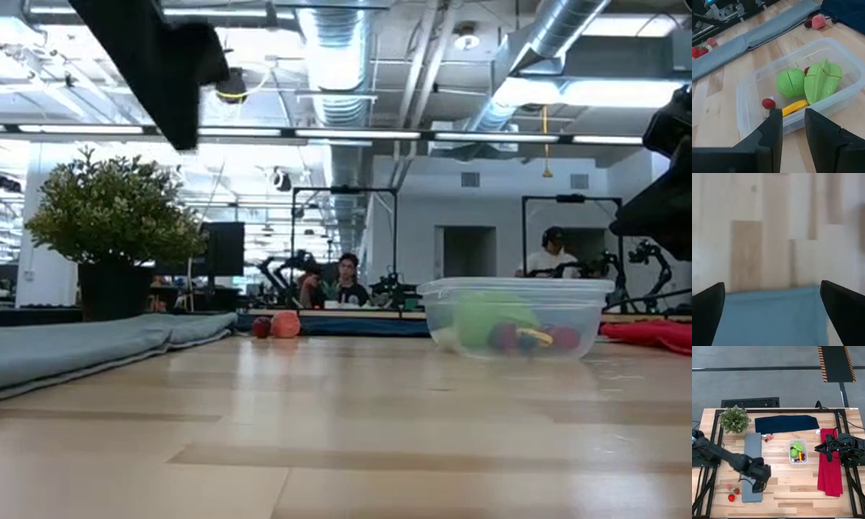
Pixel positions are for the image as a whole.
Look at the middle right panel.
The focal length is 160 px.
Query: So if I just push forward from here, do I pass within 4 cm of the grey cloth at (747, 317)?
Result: No
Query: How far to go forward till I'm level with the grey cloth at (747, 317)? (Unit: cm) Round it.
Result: 8
